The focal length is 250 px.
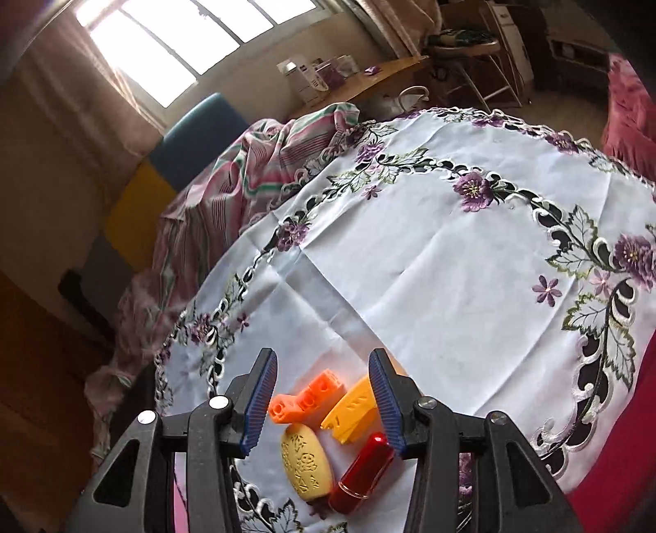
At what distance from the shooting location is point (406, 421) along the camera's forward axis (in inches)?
2.56

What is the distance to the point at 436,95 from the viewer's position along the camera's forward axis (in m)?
0.709

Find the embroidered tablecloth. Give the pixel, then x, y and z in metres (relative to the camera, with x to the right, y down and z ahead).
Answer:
(431, 254), at (0.108, -0.031, 0.233)

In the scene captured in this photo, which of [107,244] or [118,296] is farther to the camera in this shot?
[118,296]

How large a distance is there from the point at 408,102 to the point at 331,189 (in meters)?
0.617

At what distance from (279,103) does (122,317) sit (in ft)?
3.792

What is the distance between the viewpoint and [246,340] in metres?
0.324

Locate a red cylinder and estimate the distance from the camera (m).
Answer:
[363,472], 0.138 m

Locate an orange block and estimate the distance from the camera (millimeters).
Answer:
(306,400), 199 millimeters

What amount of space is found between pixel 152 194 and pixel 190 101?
1.630ft

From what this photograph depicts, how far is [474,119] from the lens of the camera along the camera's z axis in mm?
295

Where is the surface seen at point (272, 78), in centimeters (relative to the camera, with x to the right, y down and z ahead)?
(-23.4, -98.3, 87.4)

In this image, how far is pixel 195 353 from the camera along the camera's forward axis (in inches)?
14.94

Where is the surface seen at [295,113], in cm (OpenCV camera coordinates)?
(-11.8, -75.8, 91.2)

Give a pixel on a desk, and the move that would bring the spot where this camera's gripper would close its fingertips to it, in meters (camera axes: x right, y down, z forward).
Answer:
[369, 78], offset (0.179, -0.829, 0.577)

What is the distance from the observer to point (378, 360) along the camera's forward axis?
0.099 metres

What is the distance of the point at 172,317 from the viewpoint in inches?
24.83

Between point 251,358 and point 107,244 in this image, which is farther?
point 107,244

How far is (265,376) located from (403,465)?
0.134 metres

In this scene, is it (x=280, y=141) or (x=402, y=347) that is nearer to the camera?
(x=402, y=347)

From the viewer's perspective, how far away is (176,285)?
65.9 cm
